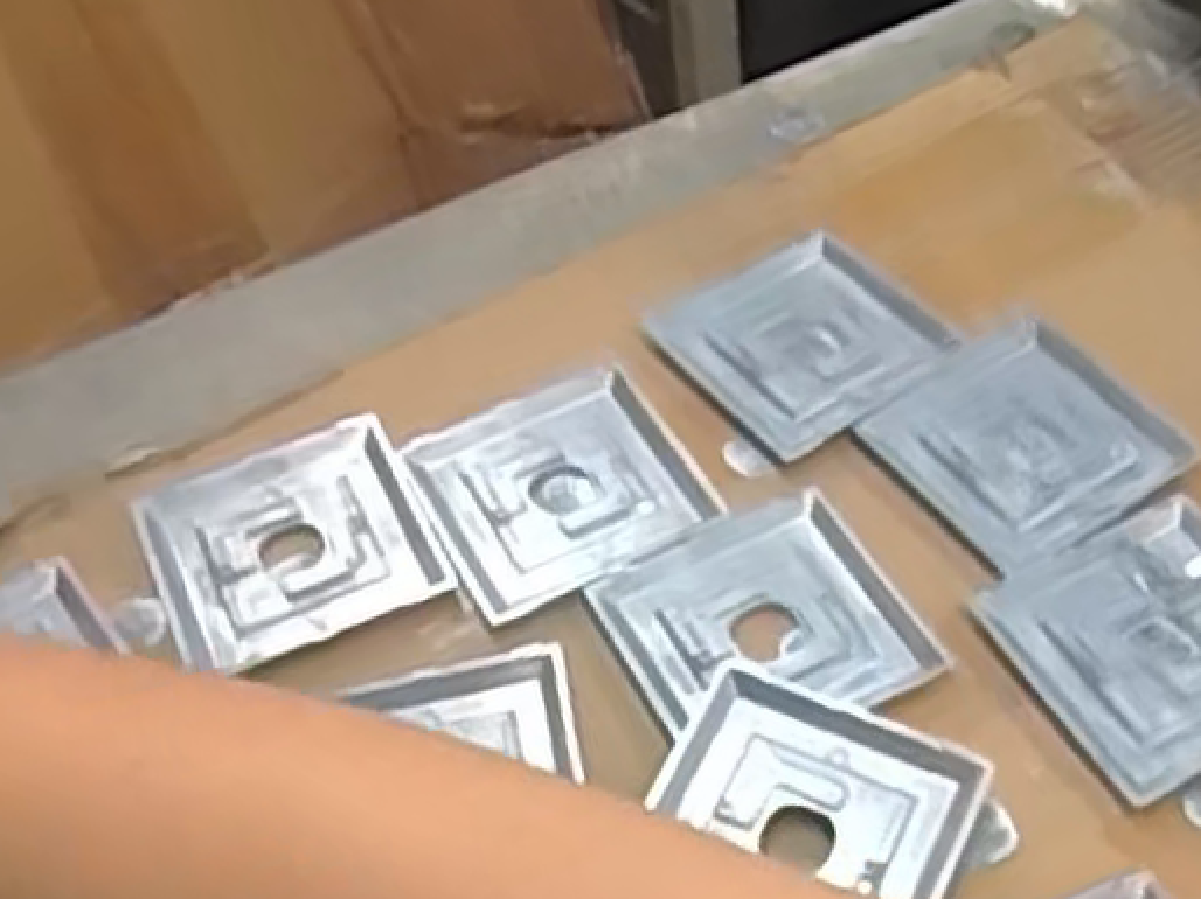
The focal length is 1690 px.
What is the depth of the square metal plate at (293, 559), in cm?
58.8
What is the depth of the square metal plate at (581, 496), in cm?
60.3
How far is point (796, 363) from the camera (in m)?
0.645
